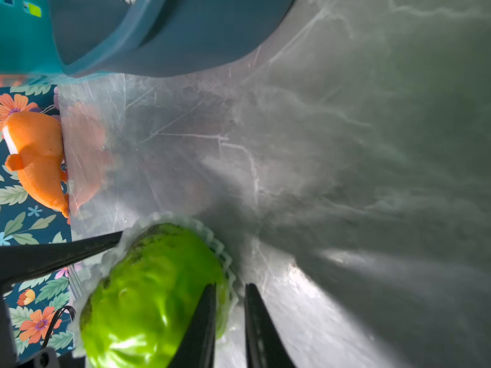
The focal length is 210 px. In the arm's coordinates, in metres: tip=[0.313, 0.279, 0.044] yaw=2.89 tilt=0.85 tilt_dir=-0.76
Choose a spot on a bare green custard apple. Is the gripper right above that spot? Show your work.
Bare green custard apple: at (140, 307)
Spot straight below the gripper: (268, 268)
Offset right in the image ≈ -0.026 m
Offset up in the image ≈ -0.006 m
Image right, in the arm's axes = (cos(yaw), sin(yaw)) = (cos(2.89), sin(2.89)) = (-0.969, 0.249)
Image up, in the arm's axes = (-sin(yaw), cos(yaw)) = (-0.249, -0.969)
Move = offset right * image right + offset up * image up = -0.026 * (-0.969, 0.249) + (-0.006) * (-0.249, -0.969) = (0.027, -0.001) m
New position = tip + move = (0.313, 0.279) + (0.027, -0.001) = (0.340, 0.278) m
Distance to move = sqrt(0.027^2 + (-0.001)^2) = 0.027 m
Lined up (within 0.02 m)? 0.027 >= 0.02, so no
